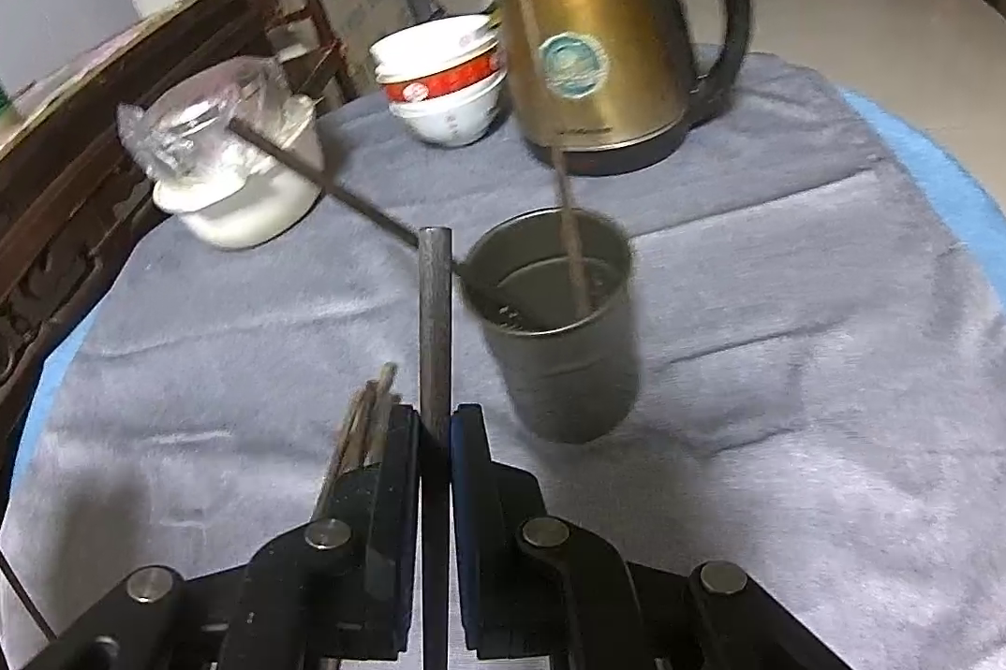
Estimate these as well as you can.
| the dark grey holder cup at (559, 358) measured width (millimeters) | 69 |
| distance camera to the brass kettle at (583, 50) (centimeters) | 38.6 |
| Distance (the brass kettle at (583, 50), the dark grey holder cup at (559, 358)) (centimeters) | 24.9 |
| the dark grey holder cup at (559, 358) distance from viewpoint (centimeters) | 24.5 |
